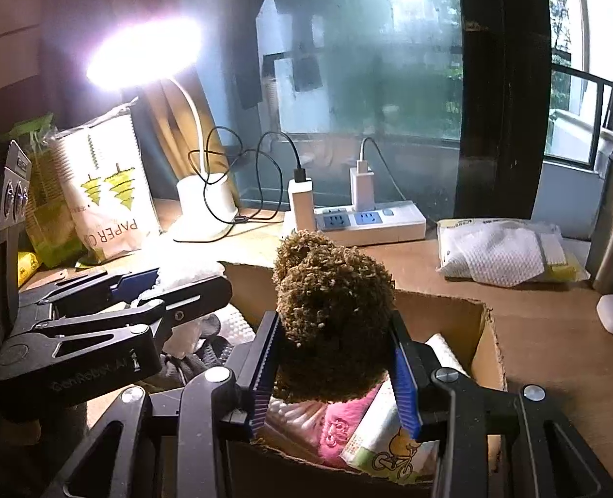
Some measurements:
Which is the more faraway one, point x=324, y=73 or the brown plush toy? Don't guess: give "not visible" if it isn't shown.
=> point x=324, y=73
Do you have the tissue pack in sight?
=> yes
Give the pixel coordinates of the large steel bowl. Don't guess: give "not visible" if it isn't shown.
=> not visible
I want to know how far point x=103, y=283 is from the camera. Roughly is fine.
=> around 6 in
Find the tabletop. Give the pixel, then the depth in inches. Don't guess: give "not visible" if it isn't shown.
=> x=555, y=334, 8 in
